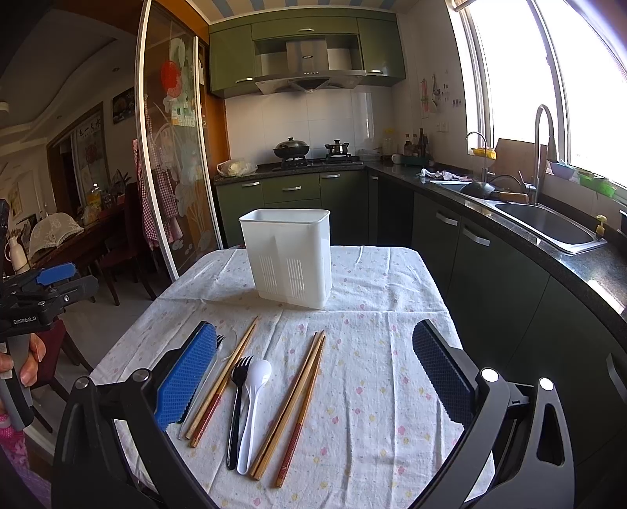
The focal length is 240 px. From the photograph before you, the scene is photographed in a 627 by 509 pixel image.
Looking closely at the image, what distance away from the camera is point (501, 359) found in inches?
18.67

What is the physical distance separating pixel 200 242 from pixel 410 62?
2335mm

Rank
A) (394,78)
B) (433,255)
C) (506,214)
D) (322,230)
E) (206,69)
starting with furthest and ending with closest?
(394,78), (206,69), (433,255), (506,214), (322,230)

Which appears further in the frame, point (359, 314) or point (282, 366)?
point (359, 314)

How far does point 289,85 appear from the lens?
177.0cm

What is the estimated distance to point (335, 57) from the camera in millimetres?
1790

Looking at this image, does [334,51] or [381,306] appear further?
[334,51]

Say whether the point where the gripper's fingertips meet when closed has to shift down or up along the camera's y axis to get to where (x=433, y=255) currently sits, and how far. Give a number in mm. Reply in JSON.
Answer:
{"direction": "up", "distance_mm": 51}

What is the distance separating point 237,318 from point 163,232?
1.012 meters

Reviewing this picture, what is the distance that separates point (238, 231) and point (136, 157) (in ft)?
3.611

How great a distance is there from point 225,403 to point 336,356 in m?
0.160

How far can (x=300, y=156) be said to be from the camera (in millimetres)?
1992

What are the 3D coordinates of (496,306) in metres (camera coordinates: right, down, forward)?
(0.518, 0.134, 0.518)

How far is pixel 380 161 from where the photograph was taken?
2136mm

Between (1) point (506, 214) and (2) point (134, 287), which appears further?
(2) point (134, 287)

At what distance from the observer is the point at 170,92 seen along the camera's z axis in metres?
1.055

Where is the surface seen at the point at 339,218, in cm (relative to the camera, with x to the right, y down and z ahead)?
(23.7, -34.2, 202.6)

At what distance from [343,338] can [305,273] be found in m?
0.115

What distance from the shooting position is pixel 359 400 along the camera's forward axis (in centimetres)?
24.1

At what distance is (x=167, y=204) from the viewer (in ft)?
3.906

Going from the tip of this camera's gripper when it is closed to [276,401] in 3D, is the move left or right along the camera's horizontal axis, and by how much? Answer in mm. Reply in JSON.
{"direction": "left", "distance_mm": 43}

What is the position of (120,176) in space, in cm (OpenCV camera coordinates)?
(-215.1, -92.6, 196.5)

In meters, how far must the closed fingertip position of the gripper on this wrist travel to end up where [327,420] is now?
0.170

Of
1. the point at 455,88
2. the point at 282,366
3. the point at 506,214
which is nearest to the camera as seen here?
the point at 282,366

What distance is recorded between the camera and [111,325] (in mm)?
1390

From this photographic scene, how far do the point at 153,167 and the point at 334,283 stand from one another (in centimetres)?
117.8

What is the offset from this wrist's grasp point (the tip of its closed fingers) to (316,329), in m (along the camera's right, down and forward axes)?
(0.006, 0.073, 0.230)
